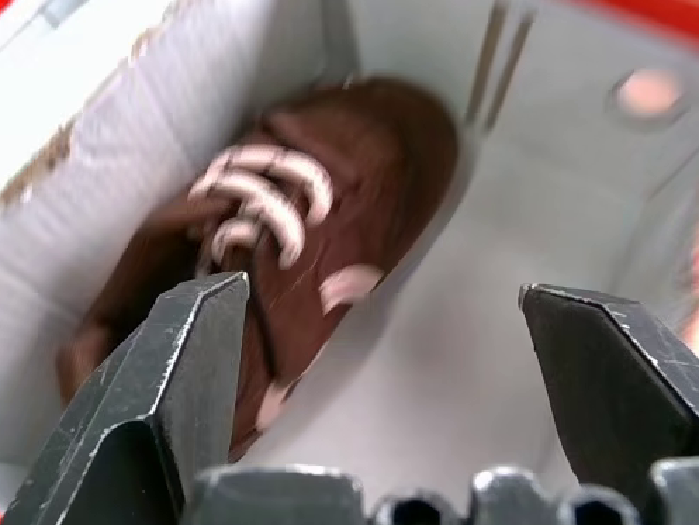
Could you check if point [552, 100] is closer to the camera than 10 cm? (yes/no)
No.
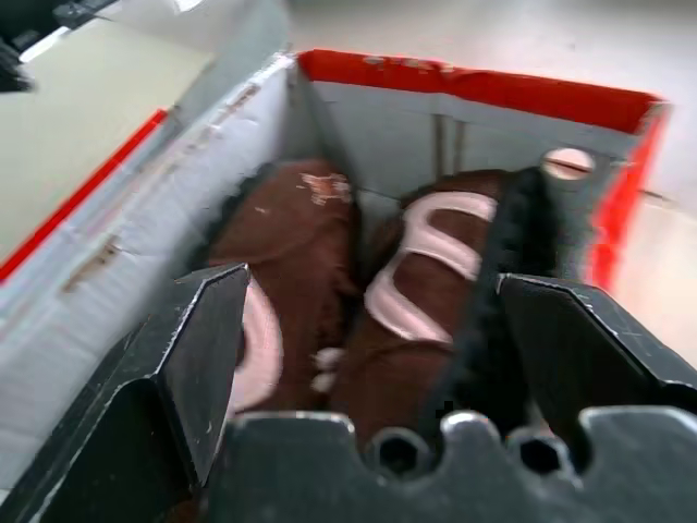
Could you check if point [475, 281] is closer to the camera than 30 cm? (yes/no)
Yes.
